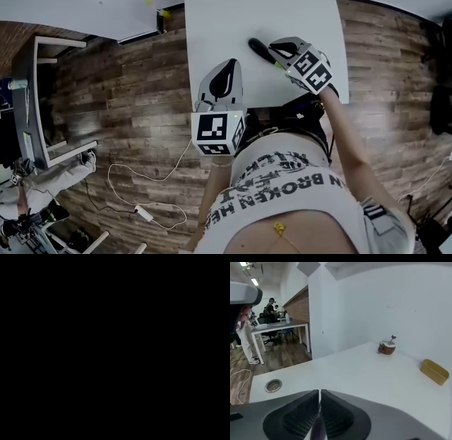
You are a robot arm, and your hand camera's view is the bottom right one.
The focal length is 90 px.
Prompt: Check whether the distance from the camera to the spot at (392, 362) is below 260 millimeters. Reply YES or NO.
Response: NO.

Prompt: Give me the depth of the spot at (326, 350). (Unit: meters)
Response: 1.143 meters.

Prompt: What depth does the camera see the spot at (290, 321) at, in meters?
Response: 1.944 meters.

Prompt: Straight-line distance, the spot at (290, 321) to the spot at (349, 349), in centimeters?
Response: 208.1 centimeters.

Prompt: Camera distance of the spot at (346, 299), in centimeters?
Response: 84.6 centimeters.

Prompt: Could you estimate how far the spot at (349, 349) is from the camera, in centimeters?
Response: 58.5 centimeters.

